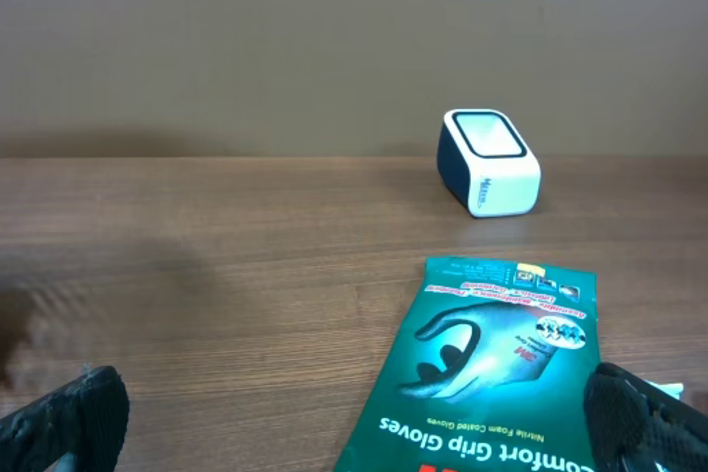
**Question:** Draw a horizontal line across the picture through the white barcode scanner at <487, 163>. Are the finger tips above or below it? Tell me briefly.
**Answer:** In the picture, the finger tips are below the white barcode scanner at <487, 163>.

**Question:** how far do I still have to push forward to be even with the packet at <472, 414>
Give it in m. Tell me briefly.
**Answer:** Looks like 0.113 m.

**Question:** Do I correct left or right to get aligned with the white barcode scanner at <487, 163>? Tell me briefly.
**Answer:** Right, judging by the image.

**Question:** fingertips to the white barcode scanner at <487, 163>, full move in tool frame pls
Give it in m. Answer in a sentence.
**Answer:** You'd move 0.136 m to the right, 0.073 m down and 0.392 m forward.

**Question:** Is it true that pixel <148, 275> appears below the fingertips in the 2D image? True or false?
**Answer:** False.

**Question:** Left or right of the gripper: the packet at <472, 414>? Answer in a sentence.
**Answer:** I'm going with right.

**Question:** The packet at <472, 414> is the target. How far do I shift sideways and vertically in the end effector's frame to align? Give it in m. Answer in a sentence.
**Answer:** Aligning the claw with the packet at <472, 414> in the gripper's own frame takes 0.065 m to the right and 0.135 m down.

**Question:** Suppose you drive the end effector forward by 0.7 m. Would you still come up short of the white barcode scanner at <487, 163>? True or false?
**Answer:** false

